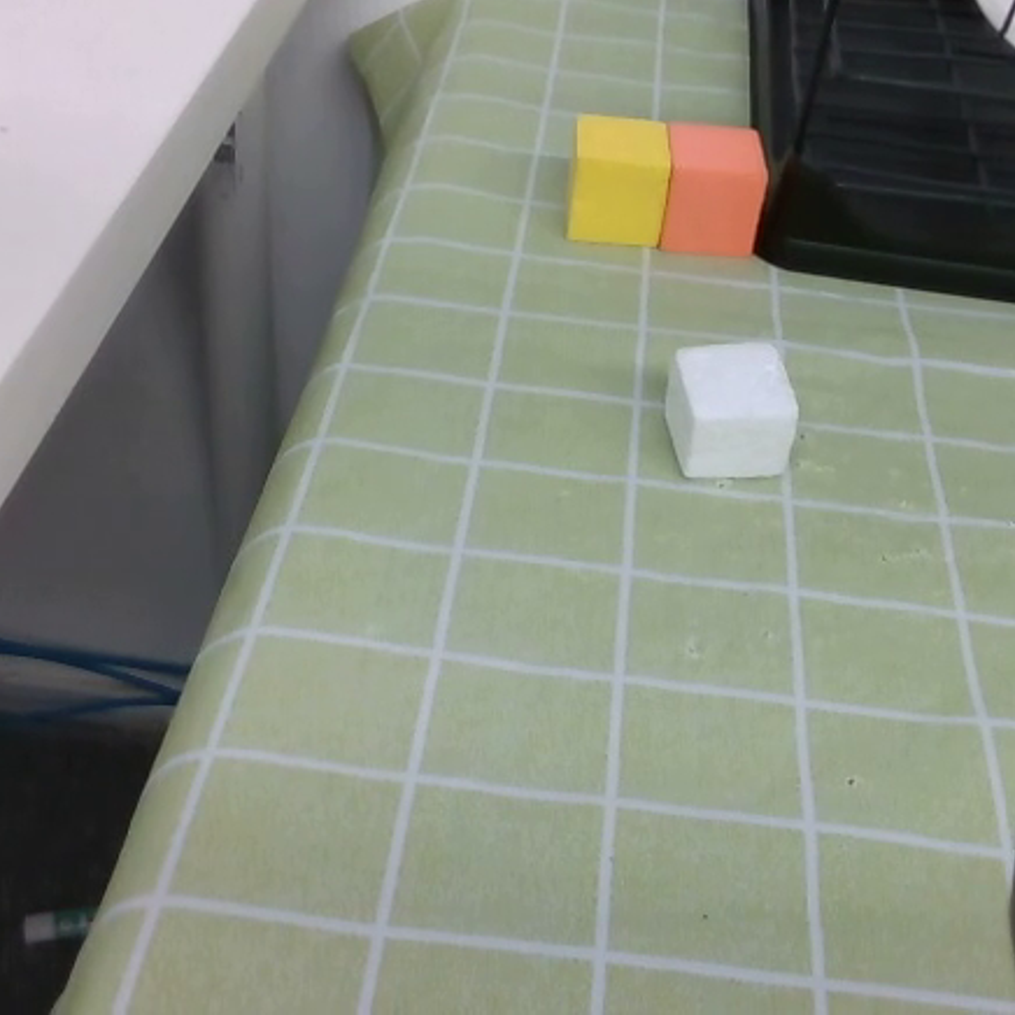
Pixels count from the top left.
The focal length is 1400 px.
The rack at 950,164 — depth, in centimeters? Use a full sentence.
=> In this image, the depth of the rack at 950,164 is roughly 56.4 centimeters.
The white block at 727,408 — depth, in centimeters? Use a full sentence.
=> In this image, the depth of the white block at 727,408 is roughly 41.6 centimeters.
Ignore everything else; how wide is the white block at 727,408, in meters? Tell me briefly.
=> For the white block at 727,408, the width is 0.041 meters.
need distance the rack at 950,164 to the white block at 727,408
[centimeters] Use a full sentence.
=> The real-world distance between the rack at 950,164 and the white block at 727,408 is approximately 20.9 centimeters.
